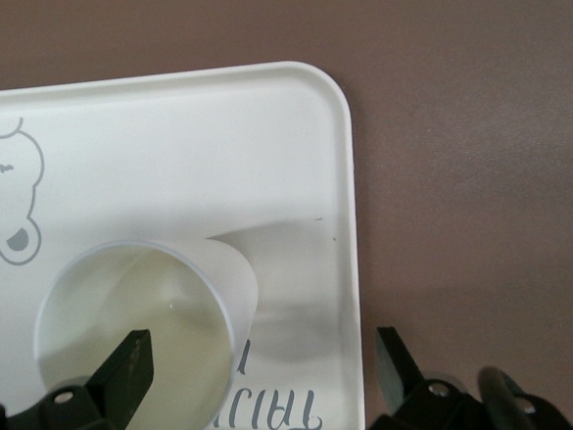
Q: If this photo were printed on thin paper and viewed from the printed side, on which side would the cup at x=191, y=293 be: right or left?
A: left
Q: Which half, top or bottom, does the cup at x=191, y=293 occupy after the frame is given a three-quarter turn anticlockwise?
A: top
